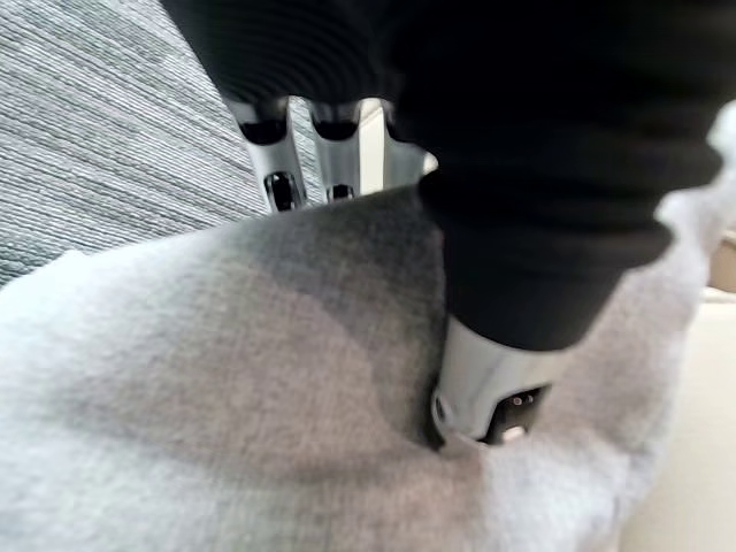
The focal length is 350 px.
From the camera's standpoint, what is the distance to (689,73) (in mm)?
42

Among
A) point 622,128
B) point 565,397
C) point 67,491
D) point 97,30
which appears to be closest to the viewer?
point 622,128

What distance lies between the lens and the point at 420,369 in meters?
0.088

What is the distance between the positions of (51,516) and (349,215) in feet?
0.285

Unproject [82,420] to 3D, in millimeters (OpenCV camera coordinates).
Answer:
(-64, 29, 74)

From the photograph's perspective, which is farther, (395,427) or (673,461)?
(673,461)

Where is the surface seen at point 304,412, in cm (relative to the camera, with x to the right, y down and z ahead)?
(-1.7, 3.0, 8.1)

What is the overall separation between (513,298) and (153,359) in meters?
0.079

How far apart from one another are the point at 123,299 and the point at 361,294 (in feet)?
0.184

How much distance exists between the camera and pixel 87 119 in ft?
1.003

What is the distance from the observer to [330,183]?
14.5cm

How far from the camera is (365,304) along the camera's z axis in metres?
0.085

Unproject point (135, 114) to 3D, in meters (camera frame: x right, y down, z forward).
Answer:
(-0.232, -0.162, 0.331)

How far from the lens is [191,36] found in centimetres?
6.7

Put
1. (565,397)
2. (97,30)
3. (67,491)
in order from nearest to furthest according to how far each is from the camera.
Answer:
(67,491)
(565,397)
(97,30)

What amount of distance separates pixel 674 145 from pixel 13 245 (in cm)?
38.1

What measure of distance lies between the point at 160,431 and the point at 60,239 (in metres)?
0.300

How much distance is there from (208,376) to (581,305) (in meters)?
0.079

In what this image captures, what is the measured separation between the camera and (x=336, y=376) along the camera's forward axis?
0.084 meters

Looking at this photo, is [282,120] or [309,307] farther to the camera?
[282,120]

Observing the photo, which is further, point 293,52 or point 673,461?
point 673,461

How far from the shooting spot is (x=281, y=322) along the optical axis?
0.083 metres

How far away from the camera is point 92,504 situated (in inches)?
2.66
